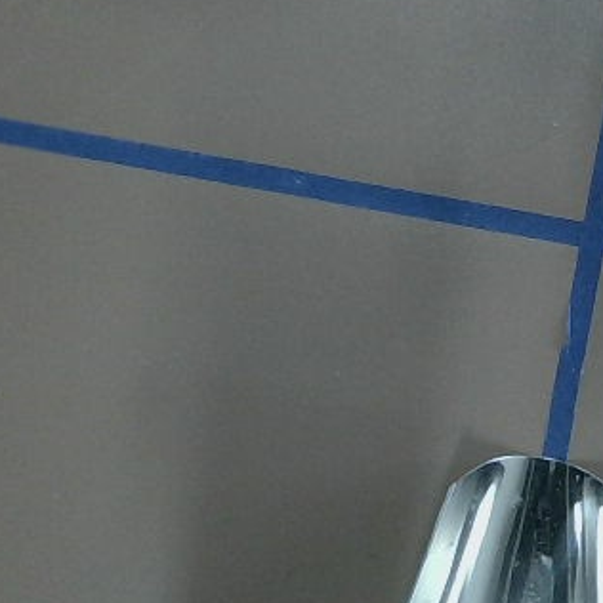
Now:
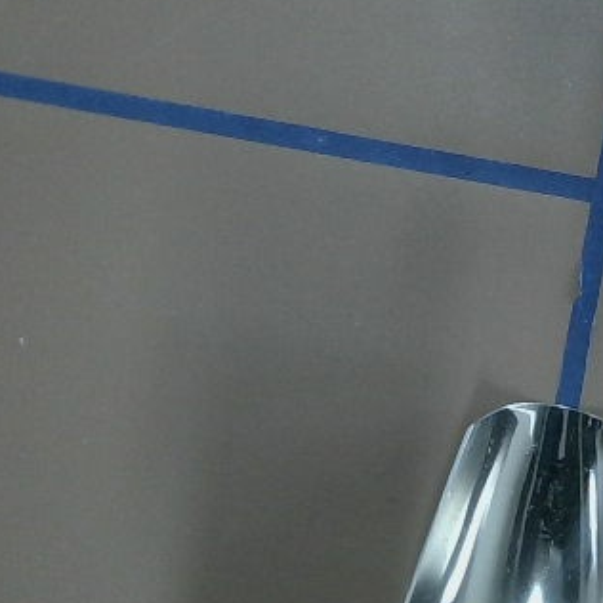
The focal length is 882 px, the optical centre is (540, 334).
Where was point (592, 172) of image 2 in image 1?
[580, 215]
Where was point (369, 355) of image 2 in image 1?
[350, 405]
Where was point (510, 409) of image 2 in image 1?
[496, 462]
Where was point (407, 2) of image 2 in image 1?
[388, 38]
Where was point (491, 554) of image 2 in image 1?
out of view
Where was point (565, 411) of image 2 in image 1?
[552, 463]
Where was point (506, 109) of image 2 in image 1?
[492, 149]
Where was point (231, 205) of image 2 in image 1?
[208, 250]
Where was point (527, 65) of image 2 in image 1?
[513, 104]
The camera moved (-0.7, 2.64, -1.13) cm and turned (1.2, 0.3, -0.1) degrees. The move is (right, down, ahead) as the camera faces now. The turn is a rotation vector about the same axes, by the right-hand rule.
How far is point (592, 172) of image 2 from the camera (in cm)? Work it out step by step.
Same point in image 1: (580, 215)
Lens distortion: small
Corrected for the turn = (580, 215) rotated by (-1.2, -0.3, 0.1) degrees = (575, 234)
Disparity in y = 234 − 172 = 62 px
Pixels from centre = 234 − 334 = -100 px
Depth = (focal length × move down − pixels from centre × move ahead) ÷ disparity = (882 × 2.64 − (-100) × (-1.13)) ÷ 62 = (2328.48 − 113) ÷ 62 = 2215.48 ÷ 62 = 35.7 cm
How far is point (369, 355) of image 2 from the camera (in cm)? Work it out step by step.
Same point in image 1: (350, 405)
Lens distortion: small
Corrected for the turn = (350, 405) rotated by (-1.2, -0.3, 0.1) degrees = (345, 423)
Disparity in y = 423 − 355 = 68 px
Pixels from centre = 423 − 334 = 89 px
Depth = (focal length × move down − pixels from centre × move ahead) ÷ disparity = (882 × 2.64 − 89 × (-1.13)) ÷ 68 = (2328.48 − (-100.57)) ÷ 68 = 2429.05 ÷ 68 = 35.7 cm
